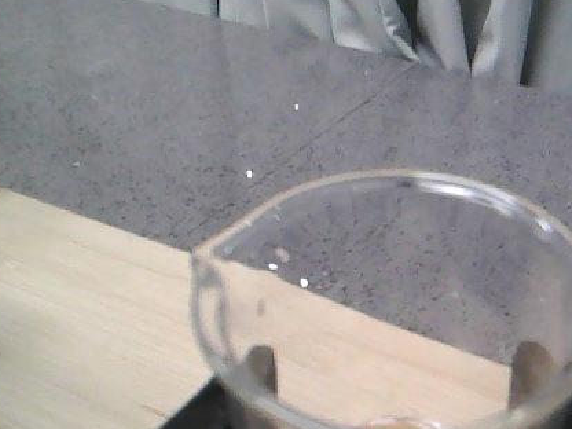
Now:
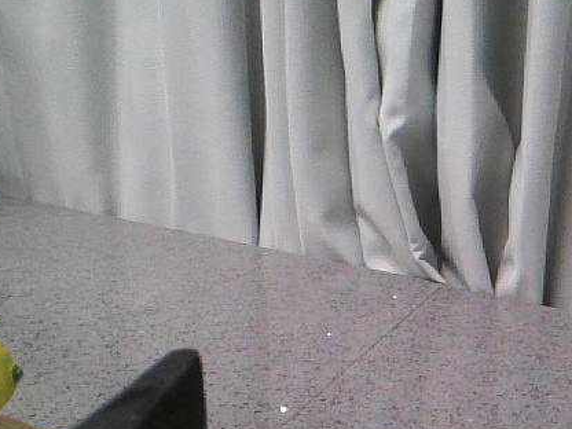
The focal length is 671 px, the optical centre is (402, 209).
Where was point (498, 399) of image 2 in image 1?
[469, 170]
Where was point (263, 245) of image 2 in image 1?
[223, 16]
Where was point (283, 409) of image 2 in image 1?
[250, 173]
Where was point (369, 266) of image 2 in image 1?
[339, 42]
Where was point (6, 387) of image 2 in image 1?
out of view
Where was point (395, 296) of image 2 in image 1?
[366, 72]
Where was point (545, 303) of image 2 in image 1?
[522, 82]
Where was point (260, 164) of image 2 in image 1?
out of view
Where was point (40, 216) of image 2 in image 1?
out of view
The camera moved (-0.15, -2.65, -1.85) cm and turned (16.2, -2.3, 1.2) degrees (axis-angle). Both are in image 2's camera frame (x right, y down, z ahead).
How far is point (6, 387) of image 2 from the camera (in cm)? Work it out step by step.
In image 1: out of view, so can't triangulate
Estimated depth ≈ 30.1 cm
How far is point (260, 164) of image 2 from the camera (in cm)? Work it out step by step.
In image 1: out of view, so can't triangulate
Estimated depth ≈ 67.1 cm
